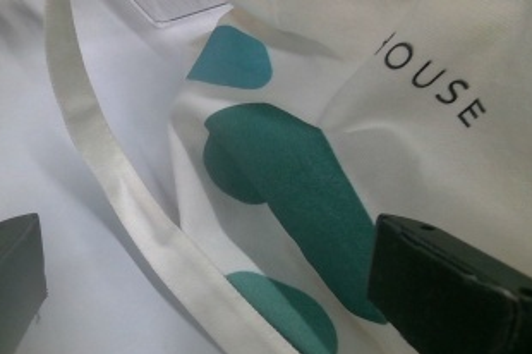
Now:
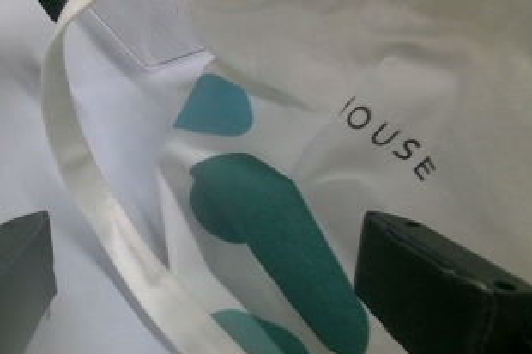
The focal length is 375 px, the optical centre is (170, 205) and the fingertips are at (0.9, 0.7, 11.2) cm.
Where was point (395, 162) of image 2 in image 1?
[437, 107]
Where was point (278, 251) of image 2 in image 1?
[302, 206]
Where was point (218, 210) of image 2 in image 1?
[235, 163]
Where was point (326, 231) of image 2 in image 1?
[356, 183]
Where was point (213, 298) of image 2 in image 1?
[227, 258]
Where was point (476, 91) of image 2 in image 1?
out of view
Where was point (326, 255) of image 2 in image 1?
[356, 209]
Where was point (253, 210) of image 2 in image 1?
[274, 161]
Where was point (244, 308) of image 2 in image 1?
[260, 270]
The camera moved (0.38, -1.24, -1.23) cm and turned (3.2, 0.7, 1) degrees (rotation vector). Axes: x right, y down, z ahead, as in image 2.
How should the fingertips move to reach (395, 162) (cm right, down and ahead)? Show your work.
Match in image 1: (437, 107)
Lens distortion: small
Corrected for the turn = (437, 107) rotated by (-3.2, -0.7, -1) degrees = (425, 125)
Shift in y = 125 - 162 = -37 px
Pixels from centre = 125 - 205 = -80 px
Depth = (focal length × move down - pixels from centre × move ahead) / shift = (375 × (-1.24) - (-80) × (-1.23)) / (-37) = (-465 - 98.4) / (-37) = -563.4 / (-37) = 15.2 cm
Right of the camera = (x - centre x) × depth / focal length = (395 - 170) × 15.2 / 375 = 9.1 cm
Down from the camera = (y - centre y) × depth / focal length = (162 - 205) × 15.2 / 375 = -1.7 cm
Offset = (right, down, depth) - fingertips = (9.1, -1.7, 15.2) - (0.9, 0.7, 11.2) = (8.2, -2.4, 4.0) cm
Between the fingers? no
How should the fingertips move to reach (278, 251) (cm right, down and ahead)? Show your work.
Match in image 1: (302, 206)
Lens distortion: small
Corrected for the turn = (302, 206) rotated by (-3.2, -0.7, -1) degrees = (297, 225)
Shift in y = 225 - 251 = -26 px
Pixels from centre = 225 - 205 = 20 px
Depth = (focal length × move down - pixels from centre × move ahead) / shift = (375 × (-1.24) - 20 × (-1.23)) / (-26) = (-465 - (-24.6)) / (-26) = -440.4 / (-26) = 16.9 cm
Right of the camera = (x - centre x) × depth / focal length = (278 - 170) × 16.9 / 375 = 4.9 cm
Down from the camera = (y - centre y) × depth / focal length = (251 - 205) × 16.9 / 375 = 2.1 cm
Offset = (right, down, depth) - fingertips = (4.9, 2.1, 16.9) - (0.9, 0.7, 11.2) = (4.0, 1.4, 5.7) cm
Between the fingers? no
